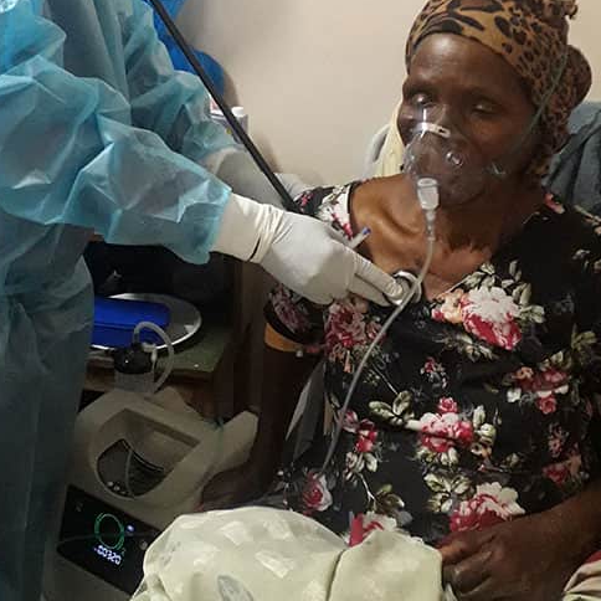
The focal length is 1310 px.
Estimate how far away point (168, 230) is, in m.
1.435
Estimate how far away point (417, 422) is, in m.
1.502
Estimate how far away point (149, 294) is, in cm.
214.3
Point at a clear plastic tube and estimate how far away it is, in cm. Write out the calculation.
Location: (411, 294)
Endpoints: (322, 473), (436, 185)
Size in pixels = √((436 − 322)² + (473 − 185)²) = 310 px
Real size ≈ 35.0 cm
Distance from the camera = focal length × real size ÷ size in pixels = 1310 × 35.0 ÷ 310 = 147.9 cm
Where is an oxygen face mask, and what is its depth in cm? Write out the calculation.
Location: (448, 159)
Endpoints: (411, 124), (483, 191)
Size in pixels = √((483 − 411)² + (191 − 124)²) = 98 px
Real size ≈ 11.1 cm
Distance from the camera = focal length × real size ÷ size in pixels = 1310 × 11.1 ÷ 98 = 148.4 cm
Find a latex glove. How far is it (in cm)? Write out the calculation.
Location: (301, 253)
Endpoints: (224, 219), (400, 298)
Size in pixels = √((400 − 224)² + (298 − 219)²) = 193 px
Real size ≈ 21.8 cm
Distance from the camera = focal length × real size ÷ size in pixels = 1310 × 21.8 ÷ 193 = 148.0 cm
